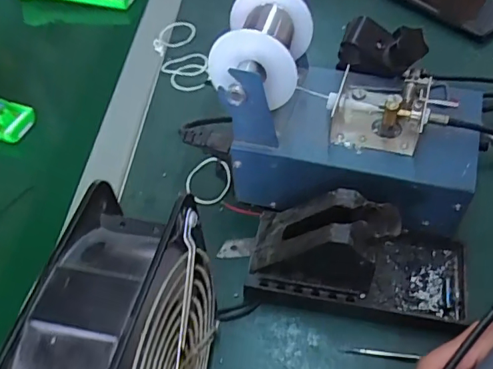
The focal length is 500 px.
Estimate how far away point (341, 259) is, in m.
0.332
